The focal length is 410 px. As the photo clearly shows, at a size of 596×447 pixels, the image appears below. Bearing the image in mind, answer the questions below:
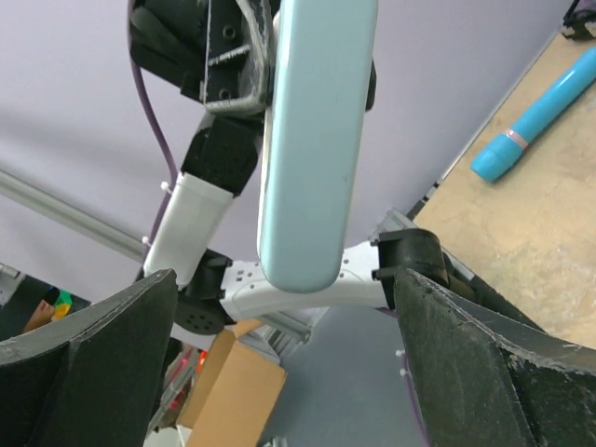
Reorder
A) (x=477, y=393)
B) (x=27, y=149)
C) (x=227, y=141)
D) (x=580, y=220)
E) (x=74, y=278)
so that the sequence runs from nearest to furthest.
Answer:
(x=477, y=393) < (x=227, y=141) < (x=580, y=220) < (x=27, y=149) < (x=74, y=278)

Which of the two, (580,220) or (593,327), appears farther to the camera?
(580,220)

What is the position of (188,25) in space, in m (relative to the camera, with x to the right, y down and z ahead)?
(-0.071, -0.129, 0.261)

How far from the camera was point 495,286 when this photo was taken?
0.496m

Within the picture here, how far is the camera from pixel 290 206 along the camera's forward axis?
13.3cm

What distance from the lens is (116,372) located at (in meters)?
0.096

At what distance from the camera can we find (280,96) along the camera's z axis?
12.7cm

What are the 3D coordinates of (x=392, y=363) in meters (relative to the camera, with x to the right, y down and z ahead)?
(0.132, 0.196, 0.565)

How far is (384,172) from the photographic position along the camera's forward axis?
732 millimetres

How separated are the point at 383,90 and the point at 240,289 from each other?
0.409 m

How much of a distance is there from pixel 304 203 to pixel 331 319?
25.26 inches

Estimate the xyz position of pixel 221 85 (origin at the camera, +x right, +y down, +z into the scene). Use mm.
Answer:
(-39, -70, 204)

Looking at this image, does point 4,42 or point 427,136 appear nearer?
point 4,42

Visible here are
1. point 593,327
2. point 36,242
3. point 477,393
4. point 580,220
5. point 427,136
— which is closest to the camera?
point 477,393

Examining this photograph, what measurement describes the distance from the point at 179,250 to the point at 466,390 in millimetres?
373

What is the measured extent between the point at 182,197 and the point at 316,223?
0.850 feet

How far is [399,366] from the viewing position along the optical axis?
551 mm

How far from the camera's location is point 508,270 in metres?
0.492

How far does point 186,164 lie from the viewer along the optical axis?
1.116 feet

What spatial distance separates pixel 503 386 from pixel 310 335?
73.1 cm

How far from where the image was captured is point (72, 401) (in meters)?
0.078

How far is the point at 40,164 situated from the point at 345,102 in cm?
65.3

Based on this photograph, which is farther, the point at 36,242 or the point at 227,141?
the point at 36,242
